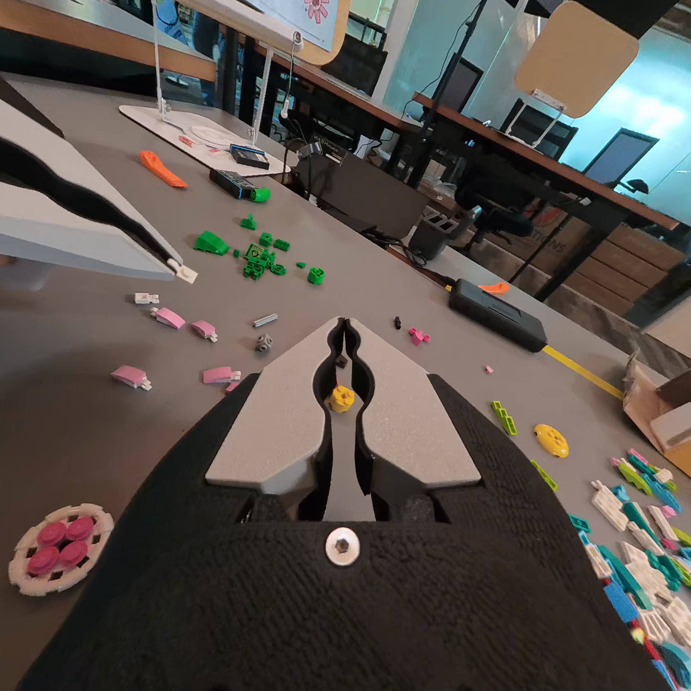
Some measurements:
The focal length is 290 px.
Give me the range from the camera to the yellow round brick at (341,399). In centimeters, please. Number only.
19.9
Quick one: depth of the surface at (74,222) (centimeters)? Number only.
11.2
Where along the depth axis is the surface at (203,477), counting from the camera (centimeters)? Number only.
6.6
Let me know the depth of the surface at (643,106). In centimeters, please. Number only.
244.2
